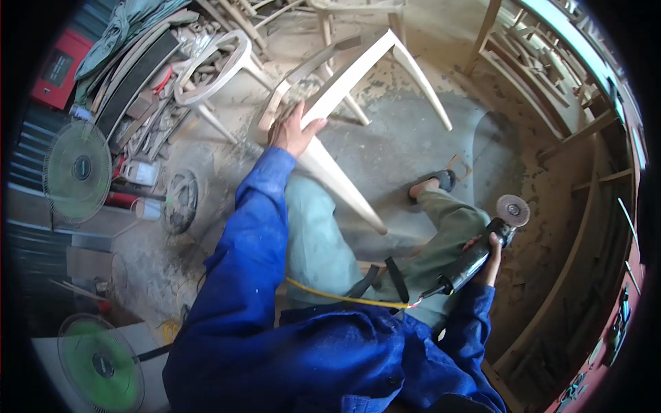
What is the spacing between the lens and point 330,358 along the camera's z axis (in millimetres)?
181

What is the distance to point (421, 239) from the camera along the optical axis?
90.2cm

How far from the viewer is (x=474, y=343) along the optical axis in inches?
12.16

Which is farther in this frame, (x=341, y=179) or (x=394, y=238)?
(x=394, y=238)

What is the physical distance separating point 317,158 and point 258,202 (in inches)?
7.78

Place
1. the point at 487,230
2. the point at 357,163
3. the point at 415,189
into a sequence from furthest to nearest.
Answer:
the point at 357,163, the point at 415,189, the point at 487,230

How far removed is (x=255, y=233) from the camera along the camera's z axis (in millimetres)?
342

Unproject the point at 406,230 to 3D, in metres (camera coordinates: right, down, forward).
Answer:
(0.345, 0.065, 0.922)

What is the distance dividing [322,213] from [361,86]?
0.927 m

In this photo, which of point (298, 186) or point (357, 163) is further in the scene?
point (357, 163)

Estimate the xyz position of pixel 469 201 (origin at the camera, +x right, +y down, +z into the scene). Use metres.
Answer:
(0.672, -0.073, 0.862)

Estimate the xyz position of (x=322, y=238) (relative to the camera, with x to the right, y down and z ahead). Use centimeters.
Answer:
(-1.8, 5.0, 48.4)

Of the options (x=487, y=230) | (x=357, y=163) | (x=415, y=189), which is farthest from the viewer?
(x=357, y=163)

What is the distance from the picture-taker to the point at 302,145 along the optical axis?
15.02 inches

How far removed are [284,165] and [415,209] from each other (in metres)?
0.733

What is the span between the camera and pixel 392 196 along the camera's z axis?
37.64 inches

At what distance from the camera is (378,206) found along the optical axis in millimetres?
966

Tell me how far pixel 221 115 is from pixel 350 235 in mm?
1246

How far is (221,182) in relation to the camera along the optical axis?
3.785 ft

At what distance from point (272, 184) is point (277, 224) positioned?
7.5 centimetres

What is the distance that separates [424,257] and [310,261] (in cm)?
27.2

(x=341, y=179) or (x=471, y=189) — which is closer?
(x=341, y=179)

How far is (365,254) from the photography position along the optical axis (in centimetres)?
97.9
